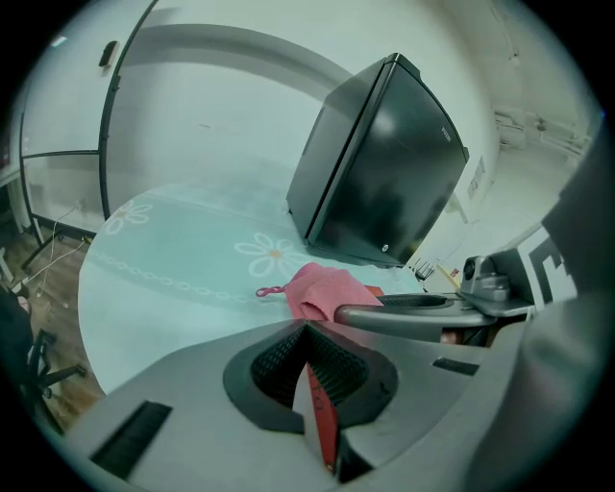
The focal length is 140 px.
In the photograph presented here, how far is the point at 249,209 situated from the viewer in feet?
1.40

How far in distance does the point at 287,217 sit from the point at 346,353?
45.3 centimetres

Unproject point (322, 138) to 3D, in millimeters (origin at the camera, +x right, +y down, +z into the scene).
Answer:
(43, -297, 345)

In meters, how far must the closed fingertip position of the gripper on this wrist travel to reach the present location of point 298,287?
0.03

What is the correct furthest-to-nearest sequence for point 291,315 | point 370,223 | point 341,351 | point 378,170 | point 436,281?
1. point 436,281
2. point 370,223
3. point 378,170
4. point 291,315
5. point 341,351

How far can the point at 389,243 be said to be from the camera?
1.210ft

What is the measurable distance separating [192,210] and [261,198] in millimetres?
295

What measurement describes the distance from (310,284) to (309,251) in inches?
9.05

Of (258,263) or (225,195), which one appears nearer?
(258,263)

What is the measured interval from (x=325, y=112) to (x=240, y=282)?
21.12 inches

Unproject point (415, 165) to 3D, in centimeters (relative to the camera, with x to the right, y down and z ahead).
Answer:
(24.2, -18.0, 25.3)

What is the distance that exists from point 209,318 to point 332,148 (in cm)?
37.3

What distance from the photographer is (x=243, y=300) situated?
17.9cm

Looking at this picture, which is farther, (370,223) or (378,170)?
(370,223)

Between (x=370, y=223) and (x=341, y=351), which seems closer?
(x=341, y=351)

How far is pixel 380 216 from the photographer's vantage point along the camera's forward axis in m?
0.31

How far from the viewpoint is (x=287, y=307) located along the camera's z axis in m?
0.20

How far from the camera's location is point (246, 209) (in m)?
0.42

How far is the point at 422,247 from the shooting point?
1.60 metres

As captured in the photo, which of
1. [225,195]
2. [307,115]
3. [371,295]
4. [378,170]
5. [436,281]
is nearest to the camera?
[371,295]

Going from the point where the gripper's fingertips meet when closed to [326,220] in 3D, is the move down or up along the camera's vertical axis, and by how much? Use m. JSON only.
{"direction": "up", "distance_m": 0.106}

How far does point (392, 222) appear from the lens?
0.33 meters

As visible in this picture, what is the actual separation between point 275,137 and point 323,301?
838mm

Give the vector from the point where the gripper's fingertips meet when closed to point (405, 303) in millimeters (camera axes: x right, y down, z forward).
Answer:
(91, 3, 12)

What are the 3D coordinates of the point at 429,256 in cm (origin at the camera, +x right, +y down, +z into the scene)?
(179.4, 14.3, 175.6)

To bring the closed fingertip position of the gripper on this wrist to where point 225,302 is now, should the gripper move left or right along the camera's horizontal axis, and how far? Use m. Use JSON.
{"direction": "left", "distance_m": 0.113}

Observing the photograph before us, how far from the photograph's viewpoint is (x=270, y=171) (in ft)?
2.42
